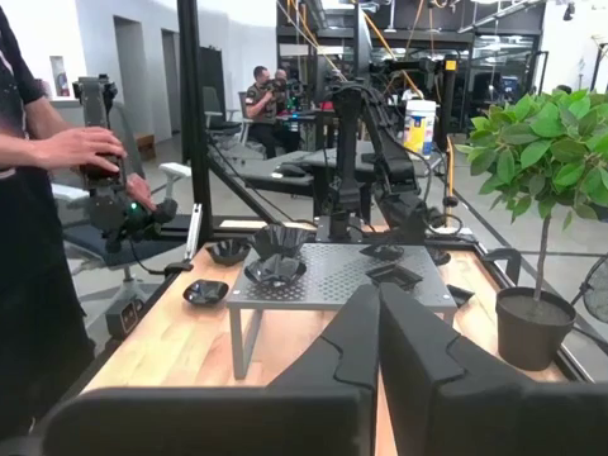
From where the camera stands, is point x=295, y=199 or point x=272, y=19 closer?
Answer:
point x=295, y=199
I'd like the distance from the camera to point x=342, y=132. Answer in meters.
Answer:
1.01 m
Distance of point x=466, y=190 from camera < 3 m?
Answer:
no
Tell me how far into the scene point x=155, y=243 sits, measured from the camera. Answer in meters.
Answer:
1.21 m
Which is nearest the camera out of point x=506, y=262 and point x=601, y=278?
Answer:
point x=506, y=262
